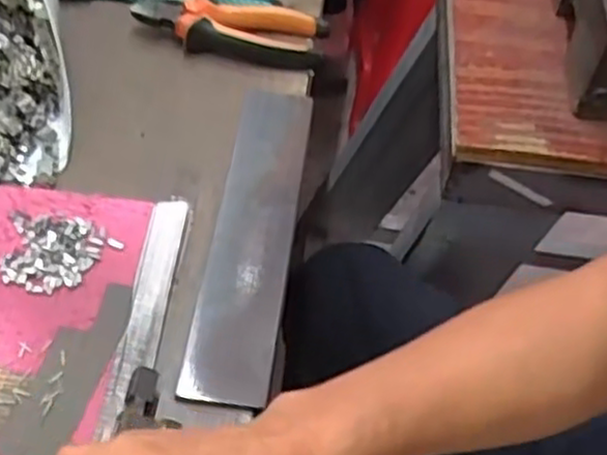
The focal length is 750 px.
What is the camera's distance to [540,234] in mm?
665

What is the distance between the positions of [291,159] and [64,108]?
16.2cm

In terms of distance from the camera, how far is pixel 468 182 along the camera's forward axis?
0.62m

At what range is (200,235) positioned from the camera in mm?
475

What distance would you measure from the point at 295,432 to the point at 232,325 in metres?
0.12

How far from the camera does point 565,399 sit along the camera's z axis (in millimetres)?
378

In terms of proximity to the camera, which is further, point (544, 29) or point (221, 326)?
point (544, 29)

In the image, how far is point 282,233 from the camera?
0.47 m

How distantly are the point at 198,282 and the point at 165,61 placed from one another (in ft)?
0.69

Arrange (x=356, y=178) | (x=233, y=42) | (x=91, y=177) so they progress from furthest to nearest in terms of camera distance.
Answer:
(x=356, y=178) → (x=233, y=42) → (x=91, y=177)

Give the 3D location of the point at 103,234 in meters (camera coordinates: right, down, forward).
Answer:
(-0.123, 0.004, 0.451)

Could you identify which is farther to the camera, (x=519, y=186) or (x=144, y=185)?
(x=519, y=186)

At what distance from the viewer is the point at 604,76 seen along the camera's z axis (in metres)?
0.59

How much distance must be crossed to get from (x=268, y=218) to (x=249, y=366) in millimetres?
103

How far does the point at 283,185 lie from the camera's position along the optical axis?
1.638ft

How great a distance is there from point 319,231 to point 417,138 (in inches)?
10.47

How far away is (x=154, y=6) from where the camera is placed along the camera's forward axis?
0.58 m

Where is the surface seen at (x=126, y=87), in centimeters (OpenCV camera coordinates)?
(-13.2, -10.4, 55.0)

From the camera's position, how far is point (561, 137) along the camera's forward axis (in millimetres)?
605

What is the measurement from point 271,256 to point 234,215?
42 millimetres

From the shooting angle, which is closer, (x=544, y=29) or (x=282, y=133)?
(x=282, y=133)

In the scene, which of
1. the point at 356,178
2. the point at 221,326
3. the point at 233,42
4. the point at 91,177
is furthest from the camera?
the point at 356,178

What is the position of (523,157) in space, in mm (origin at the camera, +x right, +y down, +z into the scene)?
(171, -54, 602)
